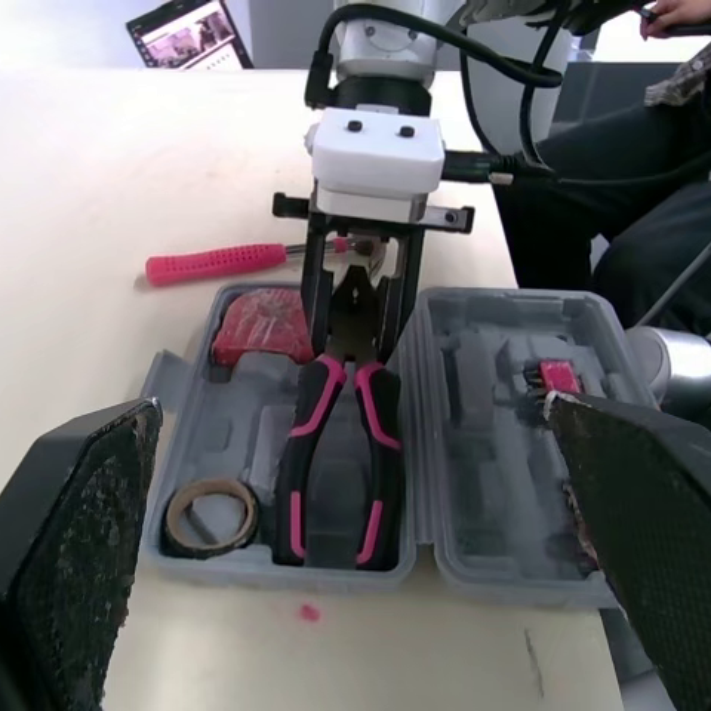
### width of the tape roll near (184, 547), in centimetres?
4.1 cm

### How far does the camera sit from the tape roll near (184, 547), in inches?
9.8 in

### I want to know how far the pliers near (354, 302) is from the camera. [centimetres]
30.8 cm

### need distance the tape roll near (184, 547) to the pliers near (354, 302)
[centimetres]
14.7 cm

